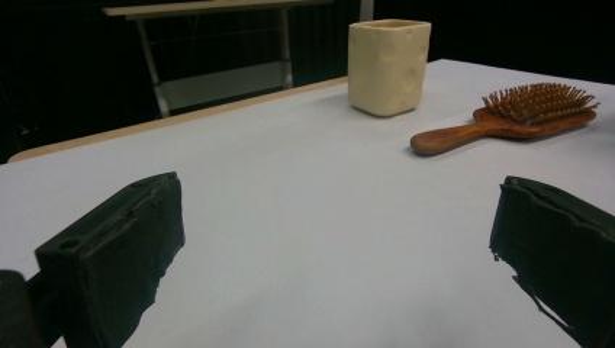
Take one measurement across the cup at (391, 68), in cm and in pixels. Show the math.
True size ≈ 9.9 cm
Opposite edges: (348, 68), (425, 68)
Size in the image = 425 − 348 = 77 px
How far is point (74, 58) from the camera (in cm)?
143.2
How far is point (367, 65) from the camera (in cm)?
39.7
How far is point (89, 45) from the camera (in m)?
1.433
